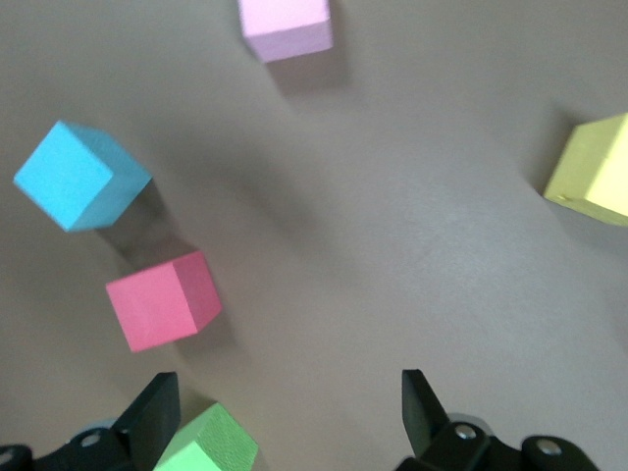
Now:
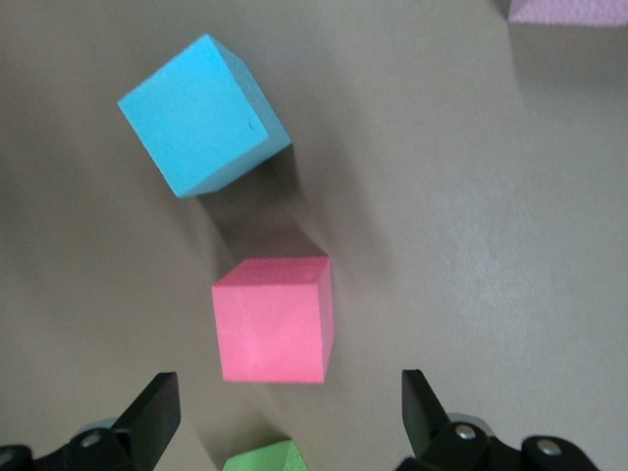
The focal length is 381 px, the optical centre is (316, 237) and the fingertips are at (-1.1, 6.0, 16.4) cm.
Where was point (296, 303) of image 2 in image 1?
[163, 281]
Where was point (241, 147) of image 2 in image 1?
[98, 187]
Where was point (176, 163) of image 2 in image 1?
[59, 208]
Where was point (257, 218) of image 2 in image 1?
[145, 236]
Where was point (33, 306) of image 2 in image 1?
out of view
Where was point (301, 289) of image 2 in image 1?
[163, 270]
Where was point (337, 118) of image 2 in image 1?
[177, 152]
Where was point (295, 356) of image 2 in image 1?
[174, 319]
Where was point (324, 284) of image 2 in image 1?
[188, 266]
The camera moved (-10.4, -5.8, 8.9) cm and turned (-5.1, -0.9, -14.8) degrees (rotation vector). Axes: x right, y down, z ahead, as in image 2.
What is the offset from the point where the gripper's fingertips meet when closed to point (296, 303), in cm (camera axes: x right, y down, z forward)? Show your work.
In image 1: (163, 281)
Lens distortion: small
With the camera's turn undone = (163, 281) rotated by (5.1, 0.9, 14.8) degrees = (168, 208)
Parallax in x = 168 − 296 = -128 px
Pixels from centre = 168 − 316 = -148 px
Depth = (focal length × move right − pixels from centre × move ahead) ÷ parallax = (381 × (-10.4) − (-148) × 8.9) ÷ (-128) = (-3962.4 − (-1317.2)) ÷ (-128) = -2645.2 ÷ (-128) = 20.7 cm
Right of the camera = (x − centre x) × depth ÷ focal length = (296 − 316) × 20.7 ÷ 381 = -1.1 cm
Down from the camera = (y − centre y) × depth ÷ focal length = (303 − 237) × 20.7 ÷ 381 = 3.6 cm
From the fingertips = (right, down, depth) − fingertips = (-1.1, 3.6, 20.7) − (-1.1, 6.0, 16.4) = (0.0, -2.4, 4.3) cm
Between the fingers? no
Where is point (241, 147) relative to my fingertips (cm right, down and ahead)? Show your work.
In image 1: (98, 187)
Lens distortion: small
With the camera's turn undone = (98, 187) rotated by (5.1, 0.9, 14.8) degrees = (126, 98)
Parallax in x = 126 − 241 = -115 px
Pixels from centre = 126 − 316 = -190 px
Depth = (focal length × move right − pixels from centre × move ahead) ÷ parallax = (381 × (-10.4) − (-190) × 8.9) ÷ (-115) = (-3962.4 − (-1691)) ÷ (-115) = -2271.4 ÷ (-115) = 19.8 cm
Right of the camera = (x − centre x) × depth ÷ focal length = (241 − 316) × 19.8 ÷ 381 = -3.9 cm
Down from the camera = (y − centre y) × depth ÷ focal length = (147 − 237) × 19.8 ÷ 381 = -4.7 cm
From the fingertips = (right, down, depth) − fingertips = (-3.9, -4.7, 19.8) − (-1.1, 6.0, 16.4) = (-2.8, -10.7, 3.4) cm
Between the fingers? no
